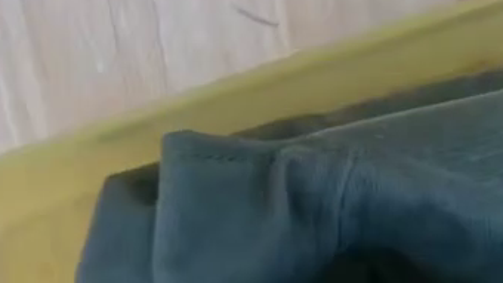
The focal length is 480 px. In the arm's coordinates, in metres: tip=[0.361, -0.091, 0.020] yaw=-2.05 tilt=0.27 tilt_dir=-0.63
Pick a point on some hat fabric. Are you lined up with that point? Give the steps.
Hat fabric: at (459, 203)
Spot straight below the gripper: (346, 237)
Offset right in the image ≈ 0.019 m
Offset up in the image ≈ 0.015 m
Image right, in the arm's axes = (cos(yaw), sin(yaw)) = (cos(-2.05), sin(-2.05)) = (-0.461, -0.887)
Image up, in the arm's axes = (-sin(yaw), cos(yaw)) = (0.887, -0.461)
Move = offset right · image right + offset up · image up = 0.019 · (-0.461, -0.887) + 0.015 · (0.887, -0.461) = (0.005, -0.024) m
New position = tip + move = (0.361, -0.091) + (0.005, -0.024) = (0.366, -0.115) m
Length of the move = √(0.005² + (-0.024)²) = 0.025 m
Lined up (within 0.02 m)? 0.025 ≥ 0.02, so no
